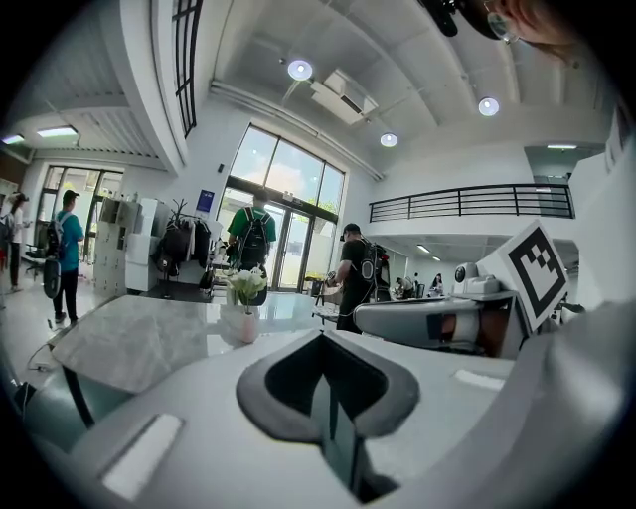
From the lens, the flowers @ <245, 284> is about 21.3 in away.
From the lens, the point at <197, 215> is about 104.5 in away.
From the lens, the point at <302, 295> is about 166.2 in away.
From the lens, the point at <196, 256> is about 97.7 in away.
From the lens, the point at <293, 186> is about 162.0 in away.
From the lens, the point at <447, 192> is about 131.3 in away.
